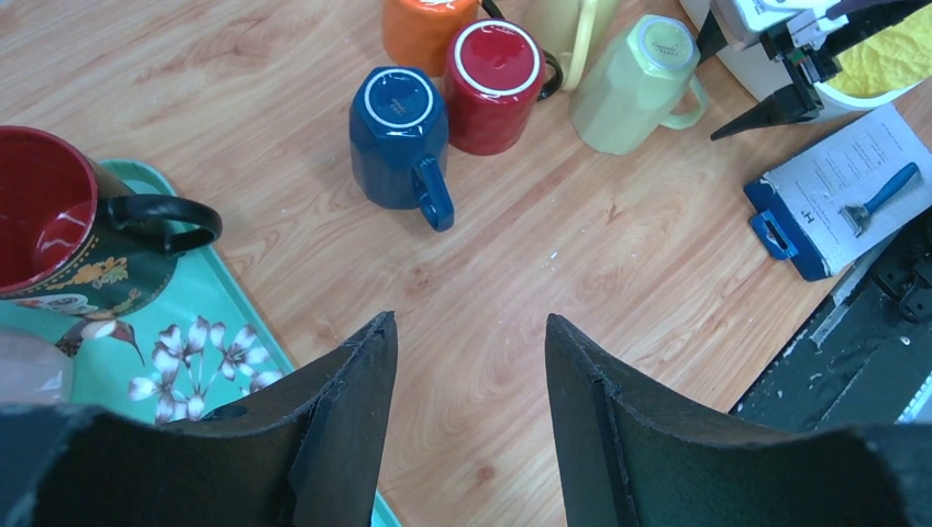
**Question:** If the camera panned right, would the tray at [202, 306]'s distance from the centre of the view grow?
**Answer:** yes

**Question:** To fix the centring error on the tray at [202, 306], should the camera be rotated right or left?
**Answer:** left

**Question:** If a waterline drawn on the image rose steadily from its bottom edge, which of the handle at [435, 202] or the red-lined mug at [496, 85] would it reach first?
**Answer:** the handle

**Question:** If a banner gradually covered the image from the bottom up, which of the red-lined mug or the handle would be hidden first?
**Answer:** the handle

